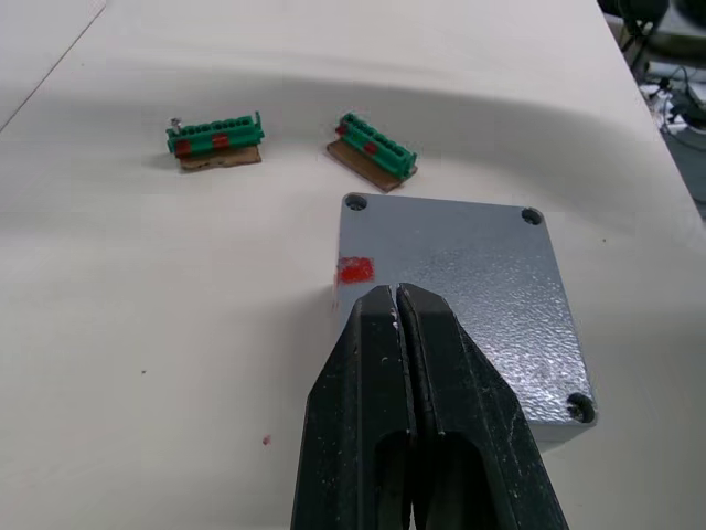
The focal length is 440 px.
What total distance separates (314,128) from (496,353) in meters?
0.168

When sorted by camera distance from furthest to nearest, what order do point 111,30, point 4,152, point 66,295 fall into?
point 111,30
point 4,152
point 66,295

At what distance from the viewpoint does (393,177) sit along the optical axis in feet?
0.705

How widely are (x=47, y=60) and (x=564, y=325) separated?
308 millimetres

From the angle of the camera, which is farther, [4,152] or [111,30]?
[111,30]

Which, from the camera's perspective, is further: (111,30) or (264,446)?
(111,30)

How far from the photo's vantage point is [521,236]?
0.140 m

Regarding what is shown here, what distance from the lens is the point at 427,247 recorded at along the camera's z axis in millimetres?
134

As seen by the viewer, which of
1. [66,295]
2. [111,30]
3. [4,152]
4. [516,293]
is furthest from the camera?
[111,30]

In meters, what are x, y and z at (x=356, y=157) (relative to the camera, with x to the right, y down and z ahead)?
(0.002, -0.055, 0.222)

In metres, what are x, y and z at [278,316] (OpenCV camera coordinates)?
(-0.028, 0.019, 0.164)

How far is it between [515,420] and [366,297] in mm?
40

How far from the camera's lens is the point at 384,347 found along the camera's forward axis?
0.069 meters

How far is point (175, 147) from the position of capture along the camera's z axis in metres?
0.204

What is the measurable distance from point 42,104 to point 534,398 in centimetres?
27.4

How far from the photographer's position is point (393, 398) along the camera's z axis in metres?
0.062

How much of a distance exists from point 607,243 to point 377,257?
135 millimetres

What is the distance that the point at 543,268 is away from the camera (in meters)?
0.134

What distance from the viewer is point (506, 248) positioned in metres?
0.136

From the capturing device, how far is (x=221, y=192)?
20.5 cm

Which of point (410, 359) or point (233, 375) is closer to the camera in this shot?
point (410, 359)

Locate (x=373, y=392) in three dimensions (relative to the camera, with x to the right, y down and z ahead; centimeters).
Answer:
(0.3, 1.8, 6.3)

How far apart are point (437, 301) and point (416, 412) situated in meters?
0.036
